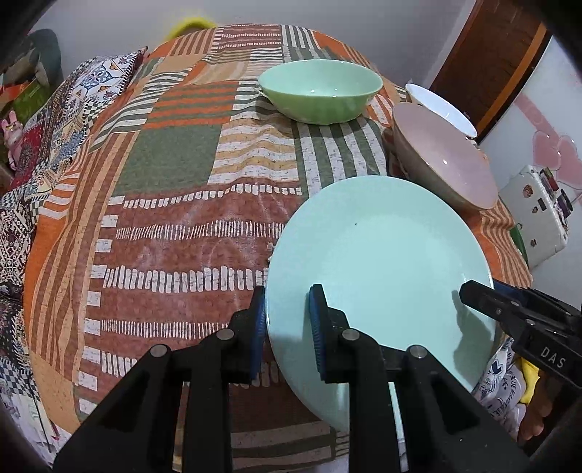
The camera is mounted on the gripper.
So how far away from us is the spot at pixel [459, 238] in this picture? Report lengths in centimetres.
15.2
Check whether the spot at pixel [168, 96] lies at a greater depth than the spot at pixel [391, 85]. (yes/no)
no
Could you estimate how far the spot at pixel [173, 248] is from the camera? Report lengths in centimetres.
15.6
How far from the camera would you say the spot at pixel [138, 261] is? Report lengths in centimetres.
14.7
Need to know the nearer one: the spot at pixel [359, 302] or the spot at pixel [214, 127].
spot at pixel [359, 302]
